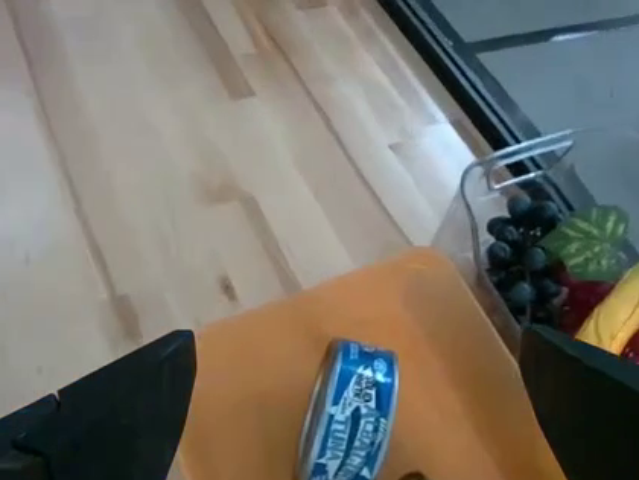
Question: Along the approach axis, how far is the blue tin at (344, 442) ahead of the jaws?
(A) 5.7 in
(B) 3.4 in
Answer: B

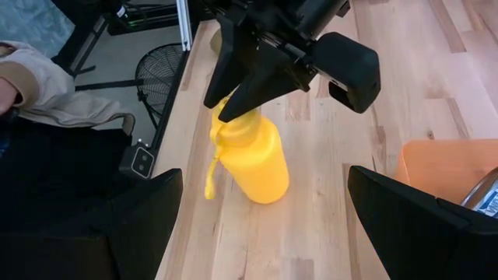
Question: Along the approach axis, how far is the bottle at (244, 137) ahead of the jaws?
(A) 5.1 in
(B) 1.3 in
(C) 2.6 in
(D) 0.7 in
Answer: A

